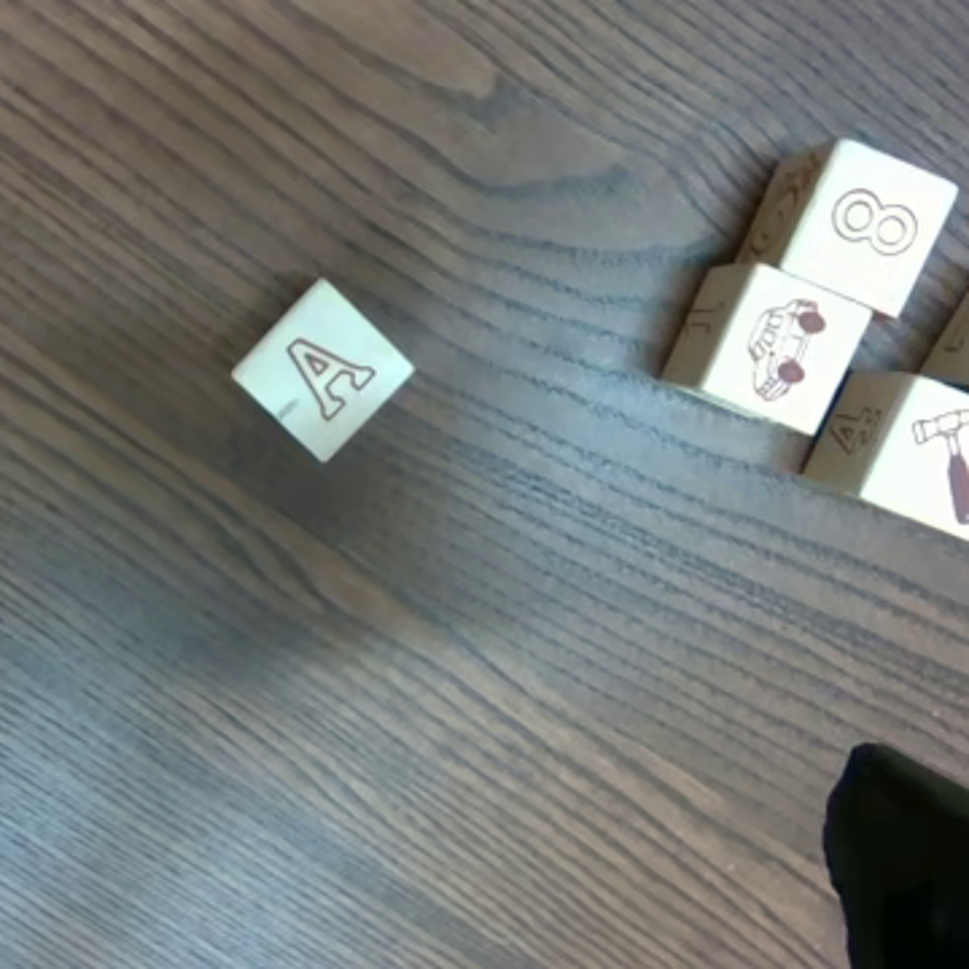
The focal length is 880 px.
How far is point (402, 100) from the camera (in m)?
0.211
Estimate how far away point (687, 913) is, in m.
0.253
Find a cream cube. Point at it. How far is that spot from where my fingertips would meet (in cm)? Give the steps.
Where the fingertips would meet: at (355, 797), depth ≈ 9.5 cm
Cream cube: at (771, 337), depth ≈ 19.2 cm
Ahead = object depth − fingertip depth = 19.2 − 9.5 = 9.7 cm
Right of the fingertips ≈ 9.1 cm
Down from the fingertips ≈ -6.7 cm
Distance = √(ahead² + right² + down²) = √(9.7² + 9.1² + (-6.7)²) = 14.9 cm
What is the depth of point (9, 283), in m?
0.219
